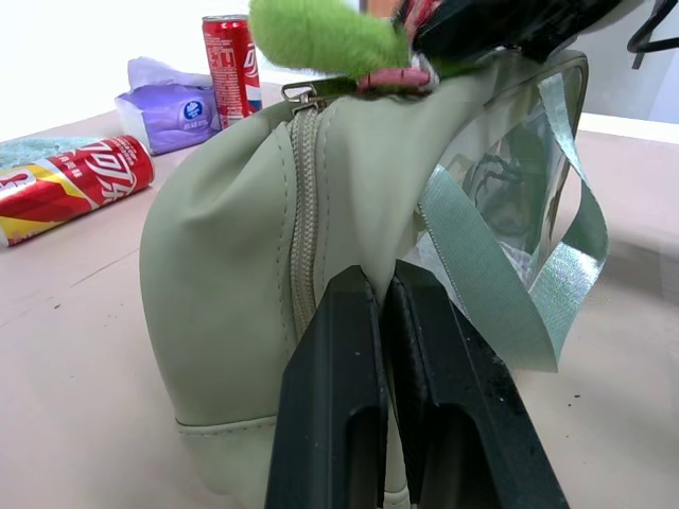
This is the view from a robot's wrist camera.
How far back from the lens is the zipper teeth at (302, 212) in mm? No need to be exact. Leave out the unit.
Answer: 109
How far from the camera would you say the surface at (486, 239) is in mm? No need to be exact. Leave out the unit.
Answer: 117
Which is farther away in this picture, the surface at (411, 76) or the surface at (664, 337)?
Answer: surface at (664, 337)
